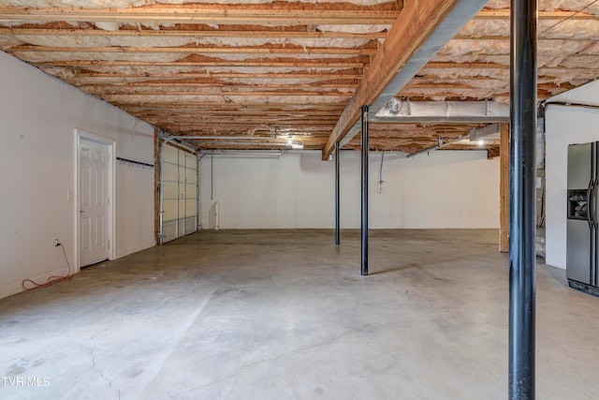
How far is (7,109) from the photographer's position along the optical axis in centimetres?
320

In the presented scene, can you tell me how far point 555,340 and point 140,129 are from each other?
22.5 ft

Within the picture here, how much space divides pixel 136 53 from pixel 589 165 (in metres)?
5.13

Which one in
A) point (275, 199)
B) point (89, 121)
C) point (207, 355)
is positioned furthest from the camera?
point (275, 199)

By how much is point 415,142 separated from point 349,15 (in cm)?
670

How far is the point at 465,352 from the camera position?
2.10m

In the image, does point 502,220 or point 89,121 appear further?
point 502,220

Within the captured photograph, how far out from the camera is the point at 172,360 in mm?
1994

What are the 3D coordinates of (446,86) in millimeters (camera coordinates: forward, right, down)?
(4227, 2054, -1578)

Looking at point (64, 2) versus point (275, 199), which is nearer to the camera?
point (64, 2)

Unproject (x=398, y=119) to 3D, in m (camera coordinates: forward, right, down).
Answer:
(4.94, 1.61, -1.31)

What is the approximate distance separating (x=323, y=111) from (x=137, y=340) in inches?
180

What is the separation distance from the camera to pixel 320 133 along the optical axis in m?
7.62

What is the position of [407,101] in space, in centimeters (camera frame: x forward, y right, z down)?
(485, 173, -157)

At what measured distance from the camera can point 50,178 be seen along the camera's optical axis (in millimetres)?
3775

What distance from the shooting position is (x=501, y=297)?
325 centimetres

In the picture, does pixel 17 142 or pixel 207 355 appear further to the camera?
pixel 17 142

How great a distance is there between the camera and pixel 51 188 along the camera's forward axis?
379 cm

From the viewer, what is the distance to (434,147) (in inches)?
343

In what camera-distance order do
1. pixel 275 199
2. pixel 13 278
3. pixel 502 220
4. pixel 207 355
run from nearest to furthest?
pixel 207 355 < pixel 13 278 < pixel 502 220 < pixel 275 199

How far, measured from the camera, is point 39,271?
144 inches

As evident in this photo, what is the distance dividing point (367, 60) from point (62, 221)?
14.4 ft

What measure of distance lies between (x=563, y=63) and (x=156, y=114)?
20.4 feet
